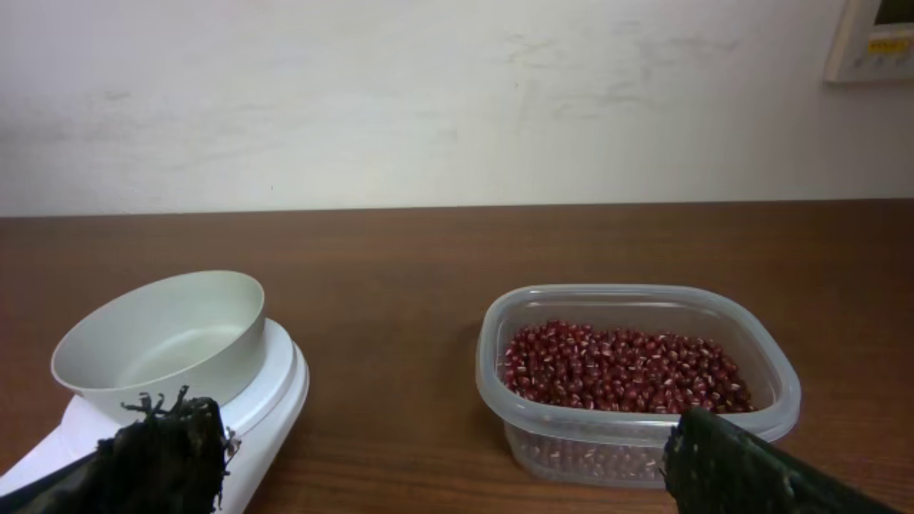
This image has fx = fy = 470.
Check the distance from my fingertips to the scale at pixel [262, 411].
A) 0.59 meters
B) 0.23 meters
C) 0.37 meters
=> B
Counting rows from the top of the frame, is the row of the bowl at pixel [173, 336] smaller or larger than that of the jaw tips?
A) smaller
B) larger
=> A
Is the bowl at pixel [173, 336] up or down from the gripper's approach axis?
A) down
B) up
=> A
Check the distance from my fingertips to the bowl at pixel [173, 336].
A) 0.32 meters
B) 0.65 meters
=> A
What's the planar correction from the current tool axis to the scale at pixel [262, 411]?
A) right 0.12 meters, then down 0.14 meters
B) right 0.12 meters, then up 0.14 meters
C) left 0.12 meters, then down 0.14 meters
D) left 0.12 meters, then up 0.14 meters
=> C
